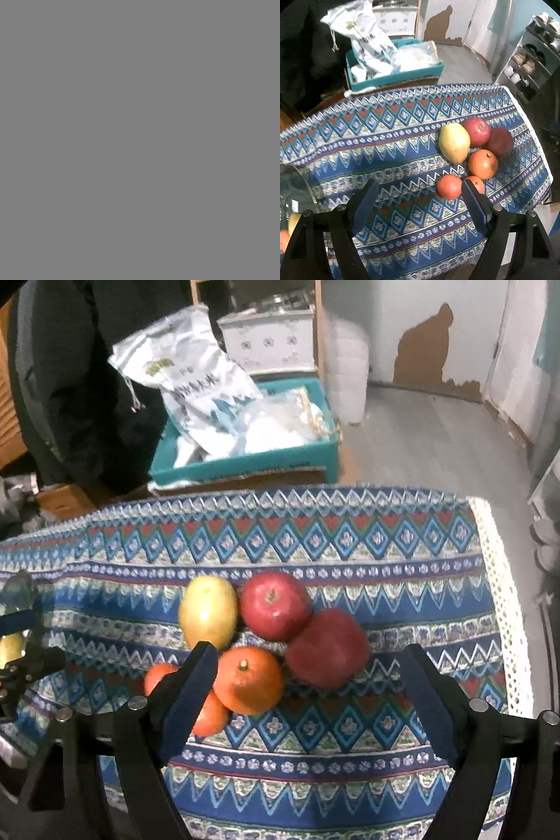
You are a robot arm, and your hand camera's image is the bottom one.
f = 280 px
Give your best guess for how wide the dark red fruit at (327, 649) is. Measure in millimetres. 58 mm
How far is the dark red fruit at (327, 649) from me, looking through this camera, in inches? 8.6 in
